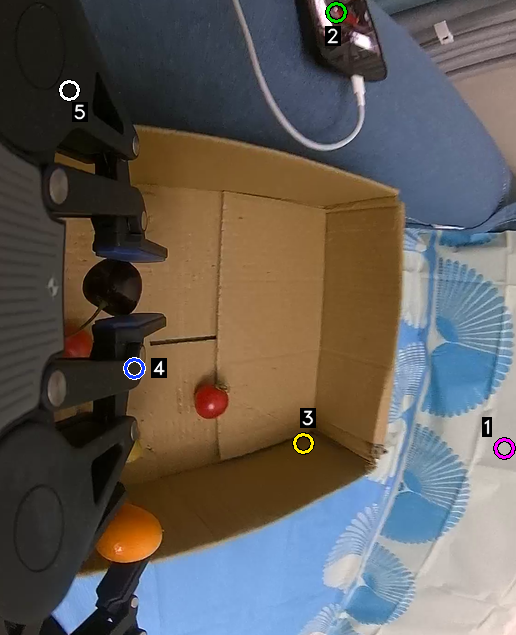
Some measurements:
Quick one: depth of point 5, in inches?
Somewhere near 2.0 inches.
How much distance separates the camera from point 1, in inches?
I'd estimate 17.5 inches.
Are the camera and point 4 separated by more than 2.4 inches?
Yes
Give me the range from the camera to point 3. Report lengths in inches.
14.9 inches or so.
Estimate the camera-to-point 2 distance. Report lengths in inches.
About 6.6 inches from the camera.
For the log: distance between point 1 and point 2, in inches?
It's about 25.2 inches.
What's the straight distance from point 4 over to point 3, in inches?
roughly 12.7 inches
